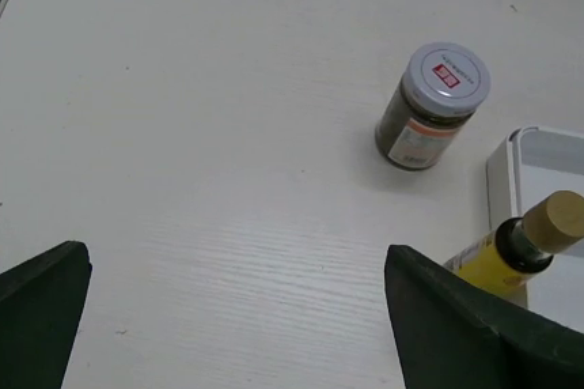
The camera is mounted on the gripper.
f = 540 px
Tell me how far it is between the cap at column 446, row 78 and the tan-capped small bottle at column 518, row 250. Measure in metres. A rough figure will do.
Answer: 0.14 m
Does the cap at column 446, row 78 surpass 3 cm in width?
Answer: Yes
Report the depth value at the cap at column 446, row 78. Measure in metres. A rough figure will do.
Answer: 0.39 m
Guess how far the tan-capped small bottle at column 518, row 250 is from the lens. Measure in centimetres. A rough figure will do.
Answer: 31 cm
